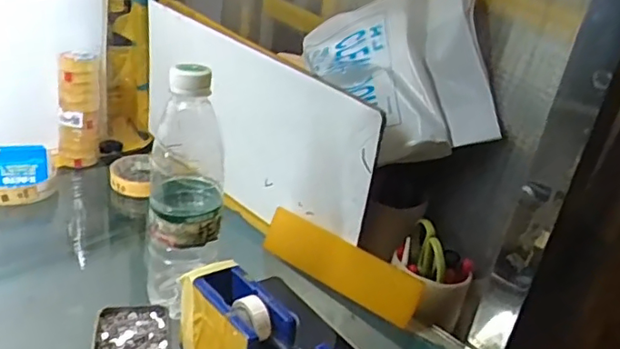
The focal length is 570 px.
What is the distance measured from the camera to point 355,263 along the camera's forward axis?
0.599 m

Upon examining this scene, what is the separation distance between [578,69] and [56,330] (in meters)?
0.741

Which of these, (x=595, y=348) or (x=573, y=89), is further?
(x=595, y=348)

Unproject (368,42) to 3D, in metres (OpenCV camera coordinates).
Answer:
(0.064, -0.145, 0.627)

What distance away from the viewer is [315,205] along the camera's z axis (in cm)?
64.2

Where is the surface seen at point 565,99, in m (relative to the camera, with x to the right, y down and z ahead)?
(0.203, -0.059, 0.454)

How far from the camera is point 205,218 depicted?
0.487 m

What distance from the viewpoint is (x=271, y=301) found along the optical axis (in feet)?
1.424

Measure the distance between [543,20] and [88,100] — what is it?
553 mm

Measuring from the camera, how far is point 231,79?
2.272ft

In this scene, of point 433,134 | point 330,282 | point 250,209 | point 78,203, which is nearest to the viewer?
point 433,134

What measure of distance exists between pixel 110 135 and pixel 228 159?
0.241 meters

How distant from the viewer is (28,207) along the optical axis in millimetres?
693

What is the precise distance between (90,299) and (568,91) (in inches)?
28.14

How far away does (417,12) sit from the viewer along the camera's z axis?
63.6cm

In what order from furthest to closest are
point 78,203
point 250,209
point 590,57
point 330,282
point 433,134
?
point 78,203 > point 250,209 > point 330,282 > point 433,134 > point 590,57

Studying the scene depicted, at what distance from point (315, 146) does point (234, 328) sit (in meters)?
0.260

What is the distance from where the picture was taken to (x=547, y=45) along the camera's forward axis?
1.704 feet

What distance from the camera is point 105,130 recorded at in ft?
2.830

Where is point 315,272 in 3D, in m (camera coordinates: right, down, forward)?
(0.006, 0.108, 0.631)

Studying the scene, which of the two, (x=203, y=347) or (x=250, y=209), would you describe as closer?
(x=203, y=347)
